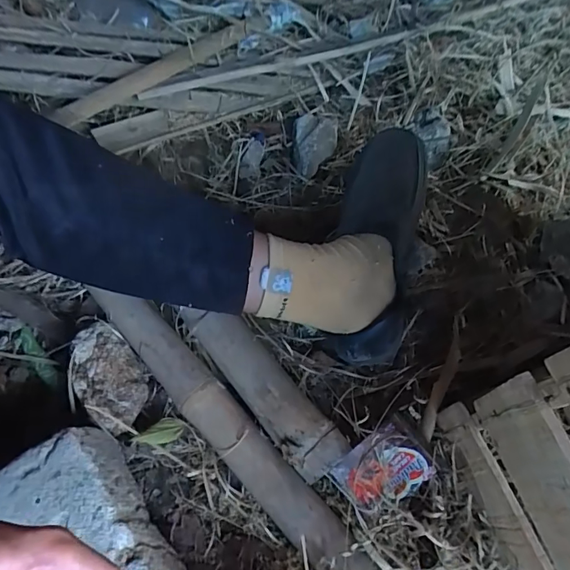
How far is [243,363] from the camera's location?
18.01 inches

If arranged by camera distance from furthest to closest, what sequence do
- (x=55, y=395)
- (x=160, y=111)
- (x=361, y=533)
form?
(x=160, y=111)
(x=55, y=395)
(x=361, y=533)

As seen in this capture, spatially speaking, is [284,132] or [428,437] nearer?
[428,437]

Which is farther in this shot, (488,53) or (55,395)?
(488,53)

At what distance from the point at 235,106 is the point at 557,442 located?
0.539 metres

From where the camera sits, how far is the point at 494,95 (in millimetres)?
606

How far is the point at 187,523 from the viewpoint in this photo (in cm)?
43.8

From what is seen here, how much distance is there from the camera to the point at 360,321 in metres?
0.447

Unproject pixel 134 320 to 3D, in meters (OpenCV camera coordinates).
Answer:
(-0.164, 0.039, 0.490)

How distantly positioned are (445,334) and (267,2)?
607mm

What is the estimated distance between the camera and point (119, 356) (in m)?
0.470

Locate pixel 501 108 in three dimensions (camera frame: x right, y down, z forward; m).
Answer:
(0.293, -0.239, 0.606)

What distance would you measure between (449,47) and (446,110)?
0.263 feet

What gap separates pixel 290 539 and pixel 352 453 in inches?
3.78

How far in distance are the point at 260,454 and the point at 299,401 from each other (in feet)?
0.203

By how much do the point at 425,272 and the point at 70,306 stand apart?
434 mm

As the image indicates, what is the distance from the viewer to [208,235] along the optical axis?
1.302 feet

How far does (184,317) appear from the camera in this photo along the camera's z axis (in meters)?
0.507

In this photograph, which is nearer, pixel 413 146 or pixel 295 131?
pixel 413 146

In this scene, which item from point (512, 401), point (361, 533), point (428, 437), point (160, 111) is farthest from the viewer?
point (160, 111)

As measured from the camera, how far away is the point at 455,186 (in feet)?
1.972

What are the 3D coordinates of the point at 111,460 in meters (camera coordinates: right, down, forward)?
(-0.157, 0.159, 0.406)

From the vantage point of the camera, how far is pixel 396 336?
477 millimetres
